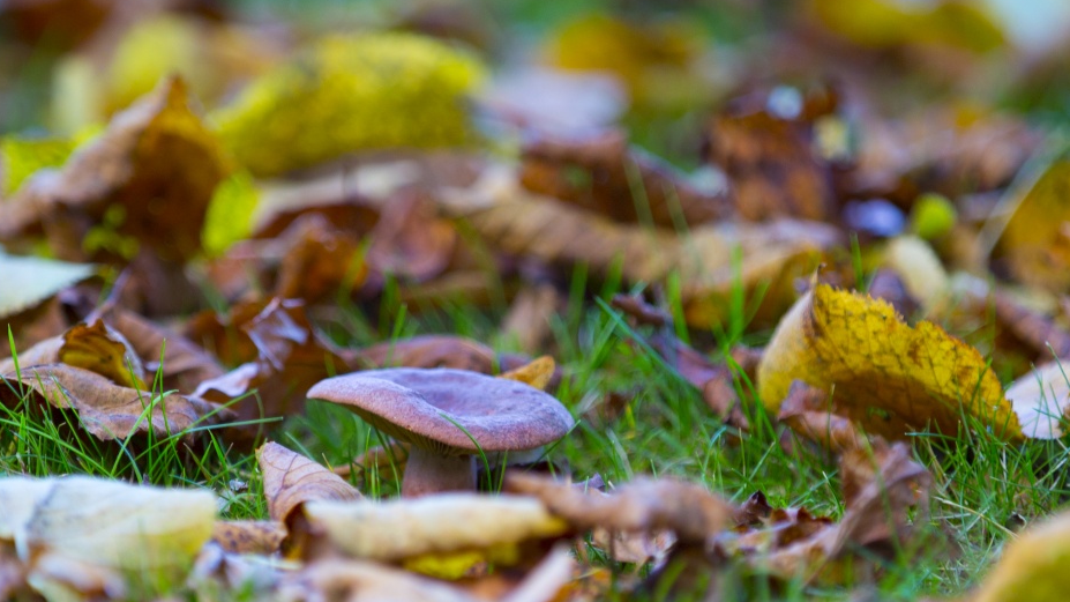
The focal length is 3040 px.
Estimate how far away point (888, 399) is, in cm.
66.9
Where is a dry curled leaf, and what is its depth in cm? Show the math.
Pixel: (882, 366)
Edges: (773, 335), (1017, 417)
Apparent size = sqrt((1017 - 773)^2 + (417 - 335)^2) = 257 px
Actual size ≈ 5.6 cm
Distance from the camera = focal length * actual size / apparent size = 3040 * 5.6 / 257 = 66.2 cm
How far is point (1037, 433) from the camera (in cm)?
65.8
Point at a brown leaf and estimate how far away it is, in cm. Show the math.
Pixel: (665, 253)
Edges: (470, 223), (810, 272)
Apparent size = sqrt((810 - 470)^2 + (272 - 223)^2) = 344 px
Actual size ≈ 8.5 cm
Distance from the camera = focal length * actual size / apparent size = 3040 * 8.5 / 344 = 75.1 cm
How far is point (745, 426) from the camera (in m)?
0.685
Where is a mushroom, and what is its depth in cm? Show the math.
Pixel: (449, 420)
Edges: (308, 395), (562, 436)
Apparent size = sqrt((562 - 308)^2 + (436 - 395)^2) = 257 px
Actual size ≈ 5.3 cm
Distance from the camera = focal length * actual size / apparent size = 3040 * 5.3 / 257 = 62.7 cm
